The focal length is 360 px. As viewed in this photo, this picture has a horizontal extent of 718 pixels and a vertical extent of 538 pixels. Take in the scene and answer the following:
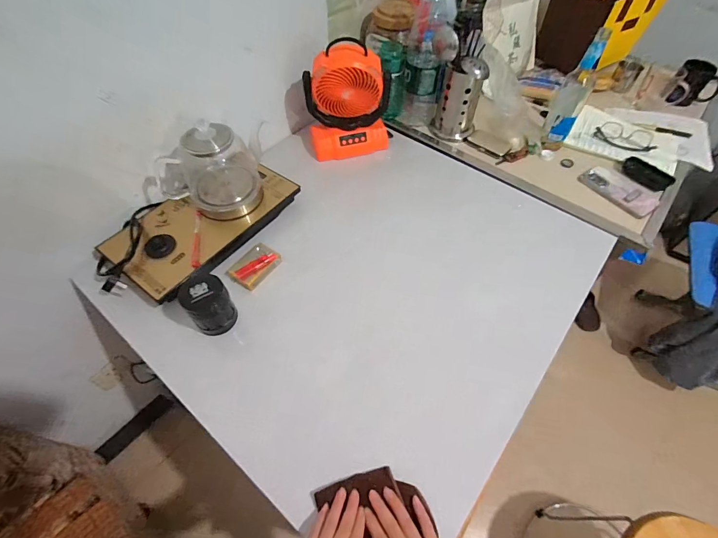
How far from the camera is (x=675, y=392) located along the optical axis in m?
1.340

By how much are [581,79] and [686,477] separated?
1.376 meters

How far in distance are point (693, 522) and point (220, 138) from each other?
1.183 meters

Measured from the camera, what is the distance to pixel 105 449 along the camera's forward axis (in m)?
1.109

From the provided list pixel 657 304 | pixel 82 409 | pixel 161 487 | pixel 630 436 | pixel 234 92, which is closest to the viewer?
pixel 234 92

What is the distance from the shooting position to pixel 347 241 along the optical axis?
0.809m

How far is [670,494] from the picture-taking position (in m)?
1.225

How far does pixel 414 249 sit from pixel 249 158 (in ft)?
1.317

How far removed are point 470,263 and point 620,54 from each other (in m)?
0.924

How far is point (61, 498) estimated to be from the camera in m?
0.767

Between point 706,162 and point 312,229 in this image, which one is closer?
point 312,229

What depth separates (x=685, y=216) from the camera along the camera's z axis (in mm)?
1678

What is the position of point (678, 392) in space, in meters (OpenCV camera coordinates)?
(1.191, 0.461, 1.342)

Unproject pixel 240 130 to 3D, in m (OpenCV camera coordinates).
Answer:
(-0.293, -0.341, 0.885)

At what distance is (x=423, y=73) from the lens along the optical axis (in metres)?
0.880

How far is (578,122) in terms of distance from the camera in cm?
97.5

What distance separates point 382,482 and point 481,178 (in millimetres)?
739

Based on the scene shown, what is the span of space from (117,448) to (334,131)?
3.879 feet

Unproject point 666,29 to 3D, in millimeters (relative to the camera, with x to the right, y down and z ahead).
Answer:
(1440, -1122, 1683)

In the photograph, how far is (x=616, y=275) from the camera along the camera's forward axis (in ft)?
5.402

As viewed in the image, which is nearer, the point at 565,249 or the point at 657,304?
the point at 565,249

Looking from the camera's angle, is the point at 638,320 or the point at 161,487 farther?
the point at 638,320

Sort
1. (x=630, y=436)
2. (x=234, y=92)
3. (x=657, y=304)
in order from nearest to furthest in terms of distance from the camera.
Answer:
(x=234, y=92) < (x=630, y=436) < (x=657, y=304)
